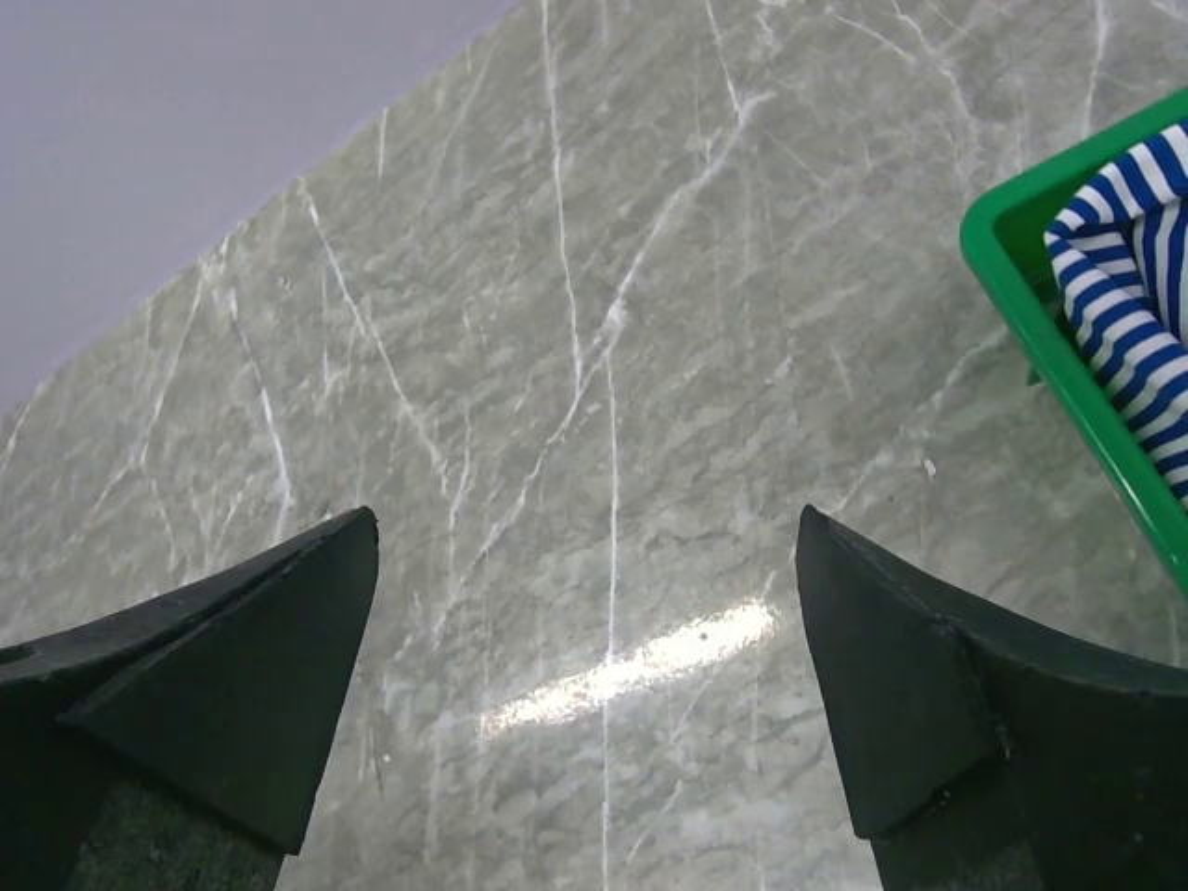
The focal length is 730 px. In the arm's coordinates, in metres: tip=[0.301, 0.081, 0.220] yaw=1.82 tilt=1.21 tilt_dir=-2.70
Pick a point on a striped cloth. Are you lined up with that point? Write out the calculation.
Striped cloth: pixel (1116, 242)
Going straight down, the gripper lands at: (821, 601)
Error right in the image ≈ 0.124 m
Error up in the image ≈ 0.111 m
Image right, in the arm's axes = (cos(yaw), sin(yaw)) = (cos(1.82), sin(1.82)) = (-0.247, 0.969)
Image up, in the arm's axes = (-sin(yaw), cos(yaw)) = (-0.969, -0.247)
Move = error right · image right + error up · image up = 0.124 · (-0.247, 0.969) + 0.111 · (-0.969, -0.247) = (-0.138, 0.093) m
New position = tip + move = (0.301, 0.081) + (-0.138, 0.093) = (0.163, 0.174) m
Length of the move = √((-0.138)² + 0.093²) = 0.166 m
Lined up (within 0.02 m)? 0.166 ≥ 0.02, so no
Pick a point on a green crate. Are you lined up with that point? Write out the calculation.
Green crate: pixel (1005, 223)
Going straight down, the gripper lands at: (821, 601)
Error right in the image ≈ 0.093 m
Error up in the image ≈ 0.134 m
Image right, in the arm's axes = (cos(yaw), sin(yaw)) = (cos(1.82), sin(1.82)) = (-0.247, 0.969)
Image up, in the arm's axes = (-sin(yaw), cos(yaw)) = (-0.969, -0.247)
Move = error right · image right + error up · image up = 0.093 · (-0.247, 0.969) + 0.134 · (-0.969, -0.247) = (-0.153, 0.057) m
New position = tip + move = (0.301, 0.081) + (-0.153, 0.057) = (0.148, 0.138) m
Length of the move = √((-0.153)² + 0.057²) = 0.163 m
Lined up (within 0.02 m)? 0.163 ≥ 0.02, so no
